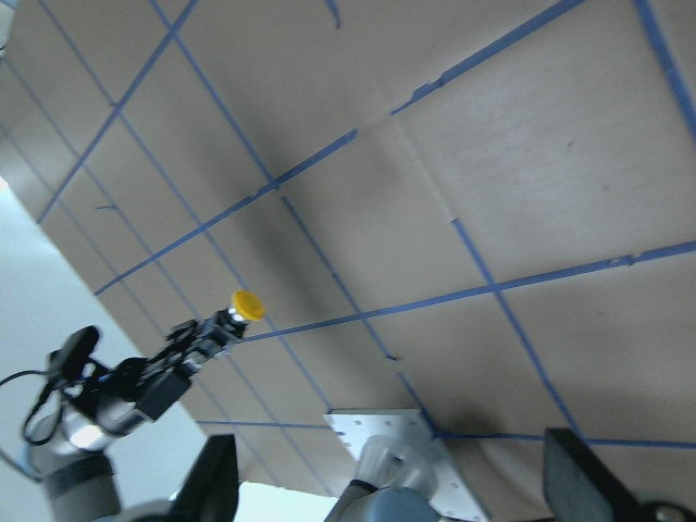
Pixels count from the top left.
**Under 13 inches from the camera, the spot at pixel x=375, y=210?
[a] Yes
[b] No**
b

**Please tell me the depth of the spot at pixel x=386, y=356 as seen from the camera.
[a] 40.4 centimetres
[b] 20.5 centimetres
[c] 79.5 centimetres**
c

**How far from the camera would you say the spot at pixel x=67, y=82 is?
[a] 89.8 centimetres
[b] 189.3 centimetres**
a

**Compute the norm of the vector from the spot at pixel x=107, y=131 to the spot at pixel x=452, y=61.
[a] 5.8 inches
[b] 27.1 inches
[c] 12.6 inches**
b

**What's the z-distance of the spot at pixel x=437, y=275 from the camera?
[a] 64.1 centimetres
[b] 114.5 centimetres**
a

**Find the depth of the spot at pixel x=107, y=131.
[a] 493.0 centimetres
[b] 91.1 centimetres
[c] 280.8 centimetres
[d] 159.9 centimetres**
b

